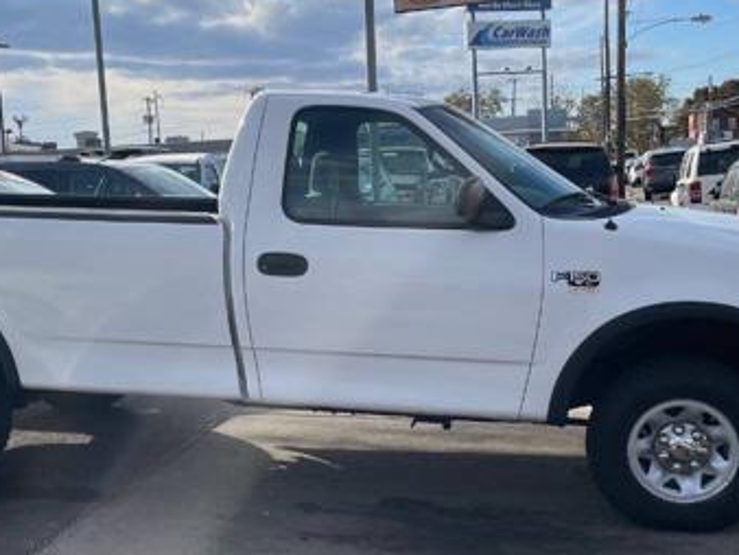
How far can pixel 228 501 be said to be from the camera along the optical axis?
5724mm

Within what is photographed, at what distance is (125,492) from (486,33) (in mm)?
37915

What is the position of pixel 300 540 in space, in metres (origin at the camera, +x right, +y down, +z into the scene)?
(-0.32, 1.22, 5.11)

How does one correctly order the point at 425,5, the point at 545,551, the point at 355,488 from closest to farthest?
the point at 545,551 → the point at 355,488 → the point at 425,5

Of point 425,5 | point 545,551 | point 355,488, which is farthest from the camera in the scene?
point 425,5

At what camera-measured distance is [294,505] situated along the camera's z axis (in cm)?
565

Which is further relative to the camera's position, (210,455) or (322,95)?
(210,455)

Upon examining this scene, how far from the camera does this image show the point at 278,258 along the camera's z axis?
17.2 feet

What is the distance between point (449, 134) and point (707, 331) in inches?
59.2

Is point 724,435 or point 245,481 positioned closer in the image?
point 724,435

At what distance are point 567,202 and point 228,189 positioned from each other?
5.37 feet

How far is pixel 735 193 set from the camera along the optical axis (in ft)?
46.9

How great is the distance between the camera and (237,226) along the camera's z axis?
5310 mm

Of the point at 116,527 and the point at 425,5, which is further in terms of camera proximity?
the point at 425,5

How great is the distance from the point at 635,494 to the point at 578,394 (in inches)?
20.7

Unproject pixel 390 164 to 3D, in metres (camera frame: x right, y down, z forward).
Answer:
(0.10, -0.53, 5.28)

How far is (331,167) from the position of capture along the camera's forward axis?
5331 mm

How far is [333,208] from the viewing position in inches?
208

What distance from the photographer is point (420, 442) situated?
22.5ft

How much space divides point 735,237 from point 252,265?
2215 mm

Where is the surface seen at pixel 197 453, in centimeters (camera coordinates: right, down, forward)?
(-104, 107, 671)

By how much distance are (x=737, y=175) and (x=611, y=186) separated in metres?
2.50

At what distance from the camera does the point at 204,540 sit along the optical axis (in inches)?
202
